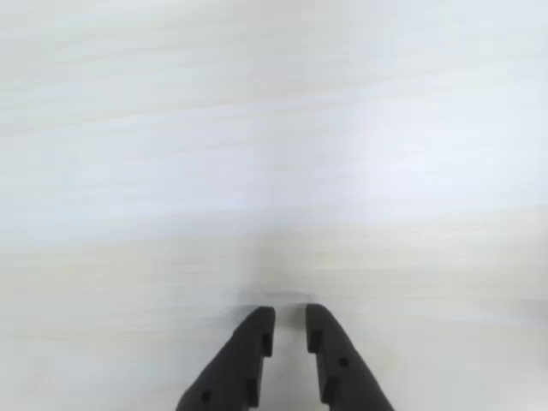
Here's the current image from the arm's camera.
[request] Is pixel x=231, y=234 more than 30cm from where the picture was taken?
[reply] no
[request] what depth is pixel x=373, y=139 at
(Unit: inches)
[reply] Estimated at 4.7in.
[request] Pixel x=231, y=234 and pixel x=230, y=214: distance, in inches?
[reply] My estimate is 0.3in.
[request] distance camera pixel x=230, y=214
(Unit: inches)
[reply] The camera is 5.1in from pixel x=230, y=214.
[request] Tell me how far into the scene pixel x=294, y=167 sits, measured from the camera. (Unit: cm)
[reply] Approximately 12.4cm.
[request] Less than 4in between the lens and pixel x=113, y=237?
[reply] no
